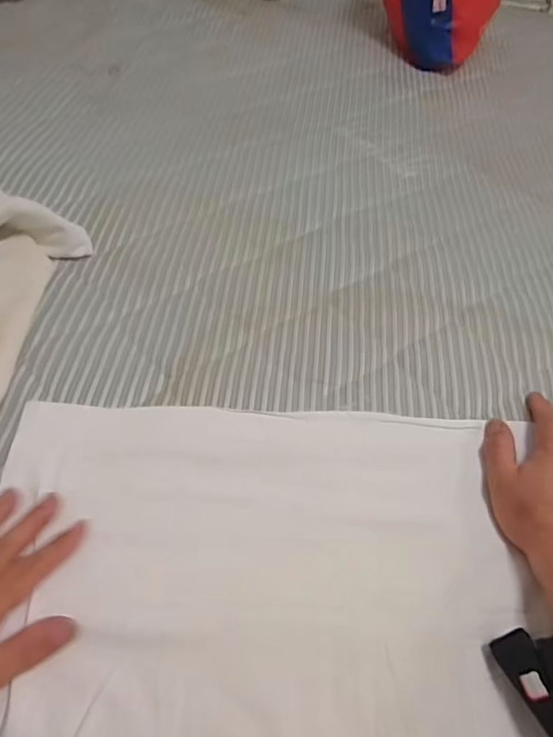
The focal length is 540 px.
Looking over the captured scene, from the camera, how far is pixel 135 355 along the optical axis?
575 mm

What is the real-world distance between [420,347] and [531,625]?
0.28 meters

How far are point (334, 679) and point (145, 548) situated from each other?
17.5 centimetres

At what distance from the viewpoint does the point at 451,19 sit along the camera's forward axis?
1.01 meters

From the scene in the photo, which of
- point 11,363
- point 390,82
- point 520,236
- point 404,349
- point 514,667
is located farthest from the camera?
point 390,82

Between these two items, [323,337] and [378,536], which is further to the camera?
[323,337]

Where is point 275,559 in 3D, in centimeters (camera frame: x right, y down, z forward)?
(-0.1, 15.5, 44.0)

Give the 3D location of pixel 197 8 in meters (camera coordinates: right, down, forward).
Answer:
(-0.165, -0.760, 1.146)

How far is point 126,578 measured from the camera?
0.42m

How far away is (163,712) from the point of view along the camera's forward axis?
0.38 meters

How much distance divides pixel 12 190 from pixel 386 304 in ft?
1.68

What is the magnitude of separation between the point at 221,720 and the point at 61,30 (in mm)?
1161

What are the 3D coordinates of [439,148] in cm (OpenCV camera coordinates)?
(27.4, -37.0, 90.8)

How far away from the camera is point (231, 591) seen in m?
0.42

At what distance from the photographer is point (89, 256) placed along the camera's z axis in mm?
667

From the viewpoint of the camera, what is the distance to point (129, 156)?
32.36 inches

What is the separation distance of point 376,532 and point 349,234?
0.41 metres

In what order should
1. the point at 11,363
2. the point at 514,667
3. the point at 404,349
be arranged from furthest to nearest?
1. the point at 404,349
2. the point at 11,363
3. the point at 514,667

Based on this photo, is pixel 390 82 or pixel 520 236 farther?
pixel 390 82

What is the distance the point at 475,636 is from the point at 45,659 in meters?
0.32

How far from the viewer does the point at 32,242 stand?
24.90 inches

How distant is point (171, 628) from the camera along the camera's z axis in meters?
0.40

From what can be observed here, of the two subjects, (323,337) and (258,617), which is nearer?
(258,617)
